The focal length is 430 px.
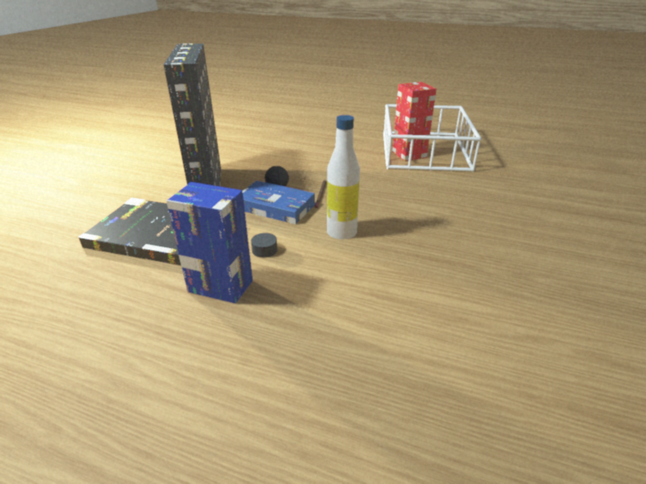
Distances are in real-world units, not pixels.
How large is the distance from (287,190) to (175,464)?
60.0 centimetres

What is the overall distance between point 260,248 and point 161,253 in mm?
176

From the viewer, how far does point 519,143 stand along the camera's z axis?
1267 millimetres

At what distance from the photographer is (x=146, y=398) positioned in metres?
0.544

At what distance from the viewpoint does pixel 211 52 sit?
7.913 ft

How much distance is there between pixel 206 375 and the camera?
0.573 m

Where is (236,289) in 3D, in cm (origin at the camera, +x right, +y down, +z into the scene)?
(-13.7, 7.6, 68.1)

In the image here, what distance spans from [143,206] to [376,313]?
549mm

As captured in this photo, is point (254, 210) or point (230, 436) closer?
point (230, 436)

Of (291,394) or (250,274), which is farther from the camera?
(250,274)

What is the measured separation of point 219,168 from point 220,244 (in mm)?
480

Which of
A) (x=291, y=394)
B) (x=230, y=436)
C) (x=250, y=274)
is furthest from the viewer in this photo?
(x=250, y=274)

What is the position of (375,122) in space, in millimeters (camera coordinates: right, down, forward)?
(172, -395, 1422)

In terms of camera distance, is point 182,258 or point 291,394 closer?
point 291,394

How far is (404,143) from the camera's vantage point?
44.89 inches

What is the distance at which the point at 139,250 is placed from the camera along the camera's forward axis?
781mm

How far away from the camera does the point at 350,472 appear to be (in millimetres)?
467

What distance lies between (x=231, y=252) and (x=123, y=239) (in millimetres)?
282

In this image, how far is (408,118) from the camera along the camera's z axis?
3.586 feet

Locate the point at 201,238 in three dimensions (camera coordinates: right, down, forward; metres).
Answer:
(-0.179, -0.005, 0.634)

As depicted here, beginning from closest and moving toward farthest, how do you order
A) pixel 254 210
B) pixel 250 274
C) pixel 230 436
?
1. pixel 230 436
2. pixel 250 274
3. pixel 254 210

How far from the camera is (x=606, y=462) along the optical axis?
1.561ft

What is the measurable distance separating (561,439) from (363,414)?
0.749 feet
